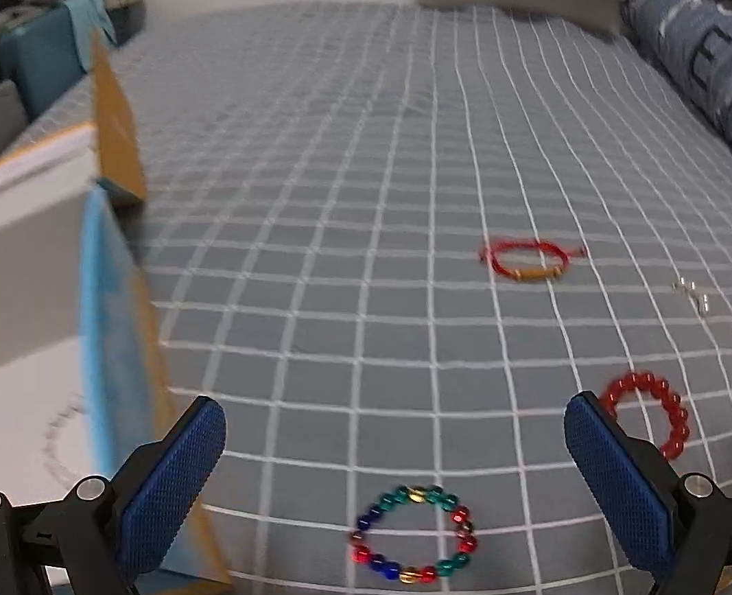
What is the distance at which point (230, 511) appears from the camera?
0.214 m

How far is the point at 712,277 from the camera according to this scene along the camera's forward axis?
322 mm

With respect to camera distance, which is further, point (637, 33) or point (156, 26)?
point (156, 26)

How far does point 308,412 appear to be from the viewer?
0.835 ft

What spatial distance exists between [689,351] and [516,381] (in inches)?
6.44

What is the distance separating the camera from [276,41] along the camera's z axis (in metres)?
0.807

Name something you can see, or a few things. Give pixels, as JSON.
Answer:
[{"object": "red bead bracelet", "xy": [651, 415]}, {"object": "multicoloured bead bracelet", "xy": [416, 534]}, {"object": "pale bead bracelet", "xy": [60, 440]}]

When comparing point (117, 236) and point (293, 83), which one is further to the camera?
point (293, 83)

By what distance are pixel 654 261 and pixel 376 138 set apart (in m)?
0.362

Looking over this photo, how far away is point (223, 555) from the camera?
0.196 m

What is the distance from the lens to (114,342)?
0.178m

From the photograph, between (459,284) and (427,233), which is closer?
(459,284)

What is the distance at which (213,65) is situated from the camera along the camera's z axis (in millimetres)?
758

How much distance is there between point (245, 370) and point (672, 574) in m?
0.267

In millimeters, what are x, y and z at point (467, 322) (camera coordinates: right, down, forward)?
(73, 18, 298)

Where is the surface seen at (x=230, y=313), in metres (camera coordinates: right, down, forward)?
(-0.103, 0.013, 0.308)

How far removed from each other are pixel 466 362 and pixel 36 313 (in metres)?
0.328

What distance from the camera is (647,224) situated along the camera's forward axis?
1.265 feet
